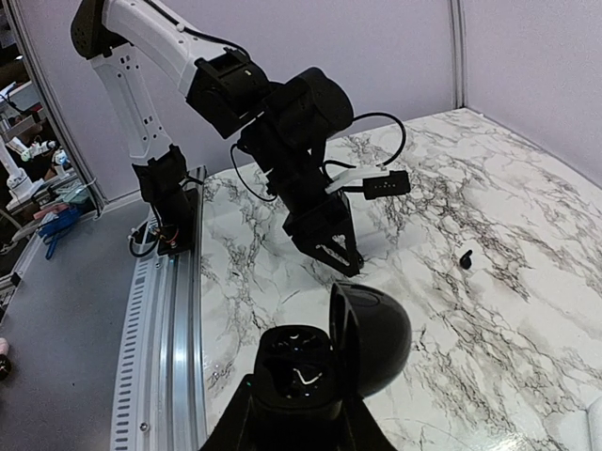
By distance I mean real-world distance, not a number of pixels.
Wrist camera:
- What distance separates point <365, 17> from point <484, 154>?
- approx. 16.5 in
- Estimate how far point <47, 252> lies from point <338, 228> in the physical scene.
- approx. 27.7 in
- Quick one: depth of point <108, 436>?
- approx. 11.0 in
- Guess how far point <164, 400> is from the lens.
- approx. 12.3 in
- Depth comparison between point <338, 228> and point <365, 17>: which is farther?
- point <365, 17>
